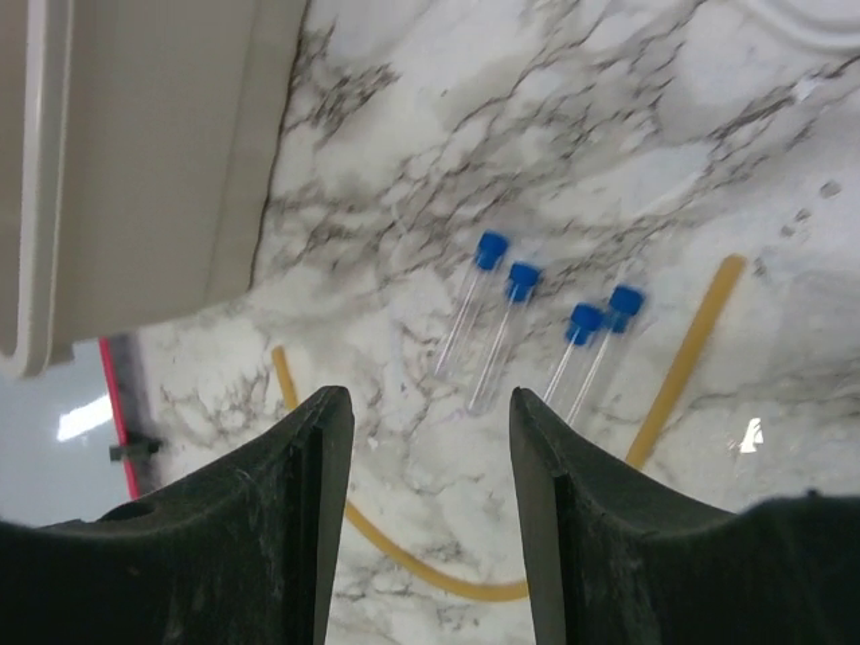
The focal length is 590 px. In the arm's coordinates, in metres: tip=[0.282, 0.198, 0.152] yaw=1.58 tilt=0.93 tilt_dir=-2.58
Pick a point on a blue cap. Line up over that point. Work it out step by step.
Blue cap: pixel (495, 242)
Where the gripper would land: (616, 336)
Gap right in the picture ≈ -0.057 m
Gap up in the picture ≈ 0.043 m
Picture right, in the arm's axes = (cos(yaw), sin(yaw)) = (cos(1.58), sin(1.58)) = (-0.009, 1.000)
Picture up, in the arm's axes = (-sin(yaw), cos(yaw)) = (-1.000, -0.009)
Move = gap right × picture right + gap up × picture up = -0.057 × (-0.009, 1.000) + 0.043 × (-1.000, -0.009) = (-0.042, -0.057) m
New position = tip + move = (0.282, 0.198) + (-0.042, -0.057) = (0.240, 0.141) m
Length of the move = √((-0.042)² + (-0.057)²) = 0.071 m
Lined up to begin with (within 0.02 m)? 0.071 ≥ 0.02, so no
